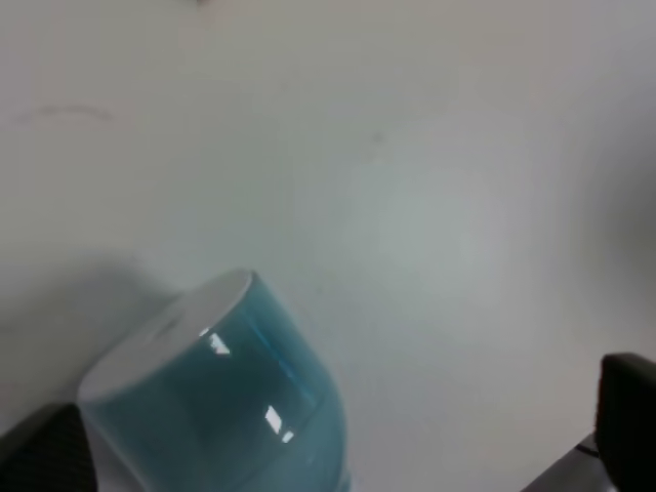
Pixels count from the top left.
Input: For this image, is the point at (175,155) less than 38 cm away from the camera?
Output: Yes
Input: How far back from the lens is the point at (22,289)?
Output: 20.4 cm or so.
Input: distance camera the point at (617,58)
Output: The depth is 31.2 cm.
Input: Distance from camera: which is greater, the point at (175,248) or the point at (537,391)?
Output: The point at (537,391).
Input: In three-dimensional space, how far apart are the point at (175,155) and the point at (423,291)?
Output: I get 12.0 cm.
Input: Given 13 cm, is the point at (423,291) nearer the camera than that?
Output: No
